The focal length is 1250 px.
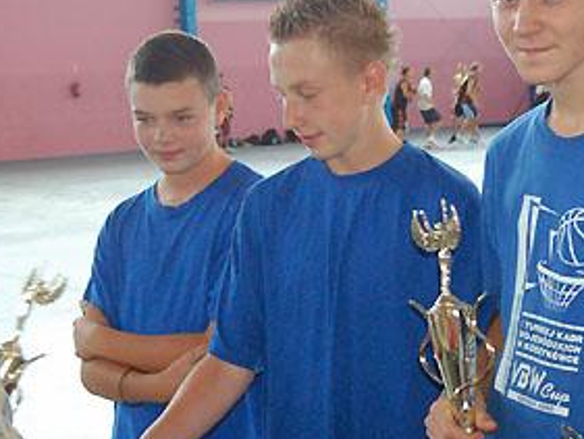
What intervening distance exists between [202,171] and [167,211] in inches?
5.1

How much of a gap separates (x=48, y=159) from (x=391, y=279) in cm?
1903

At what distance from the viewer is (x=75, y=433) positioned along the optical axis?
18.9 feet

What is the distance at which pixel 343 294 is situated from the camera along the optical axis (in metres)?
2.46

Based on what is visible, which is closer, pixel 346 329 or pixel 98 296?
pixel 346 329

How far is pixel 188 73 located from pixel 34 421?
11.0 feet

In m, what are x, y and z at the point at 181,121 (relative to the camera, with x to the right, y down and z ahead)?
(-0.26, -0.23, 3.02)

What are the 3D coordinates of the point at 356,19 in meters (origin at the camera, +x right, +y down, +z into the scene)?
(0.13, -0.41, 2.58)

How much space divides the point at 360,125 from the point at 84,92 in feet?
62.4

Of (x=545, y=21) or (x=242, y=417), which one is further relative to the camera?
(x=242, y=417)

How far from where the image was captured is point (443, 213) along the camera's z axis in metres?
2.40

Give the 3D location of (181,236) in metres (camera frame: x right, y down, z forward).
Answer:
(-0.26, 0.04, 2.96)

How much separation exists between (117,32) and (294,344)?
19.3m

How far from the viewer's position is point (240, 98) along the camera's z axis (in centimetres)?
2255

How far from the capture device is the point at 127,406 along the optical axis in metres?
2.96

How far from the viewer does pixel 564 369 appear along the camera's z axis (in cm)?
202

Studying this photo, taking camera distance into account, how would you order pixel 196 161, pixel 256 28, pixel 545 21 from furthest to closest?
pixel 256 28, pixel 196 161, pixel 545 21

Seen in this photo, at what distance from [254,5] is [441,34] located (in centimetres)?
450

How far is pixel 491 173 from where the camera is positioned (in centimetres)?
229

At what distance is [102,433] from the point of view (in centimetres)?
576

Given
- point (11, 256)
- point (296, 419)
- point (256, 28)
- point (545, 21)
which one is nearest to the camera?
point (545, 21)

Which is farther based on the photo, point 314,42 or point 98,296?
point 98,296

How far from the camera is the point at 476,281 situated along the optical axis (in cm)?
239
